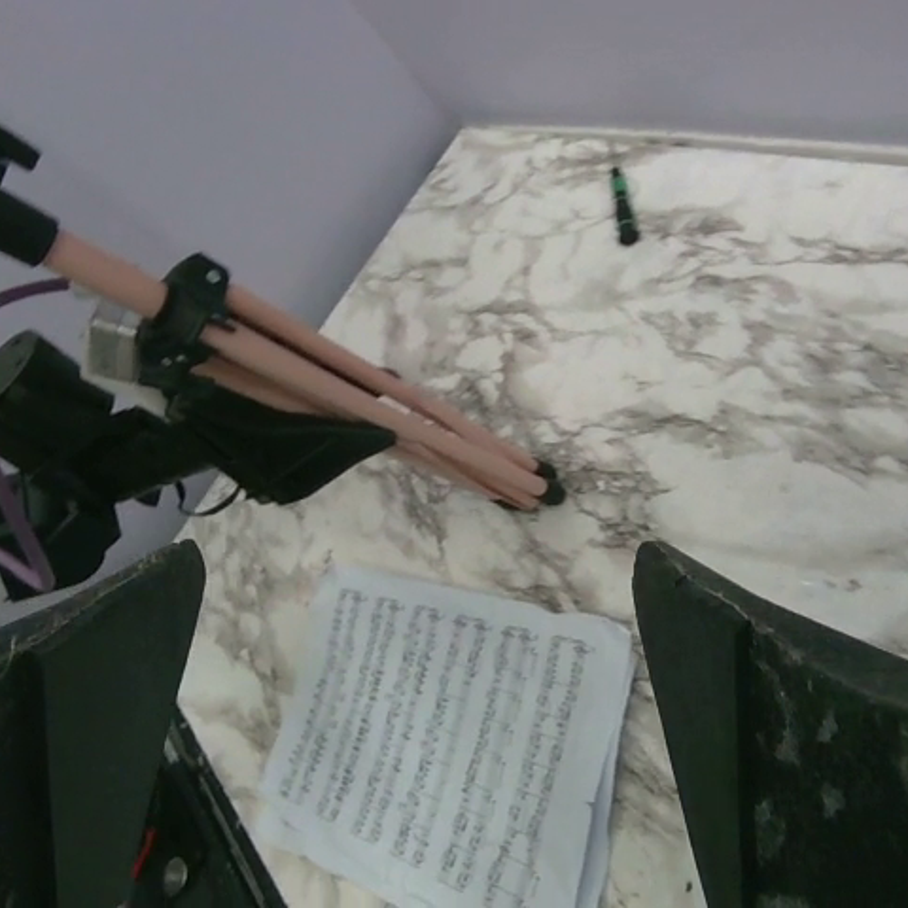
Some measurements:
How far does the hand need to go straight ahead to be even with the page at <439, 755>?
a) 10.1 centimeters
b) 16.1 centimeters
a
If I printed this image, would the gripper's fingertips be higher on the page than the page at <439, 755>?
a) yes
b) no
a
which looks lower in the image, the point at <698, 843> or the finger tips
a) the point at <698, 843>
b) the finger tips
a
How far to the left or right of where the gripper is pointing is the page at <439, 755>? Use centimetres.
right by 0.4 centimeters
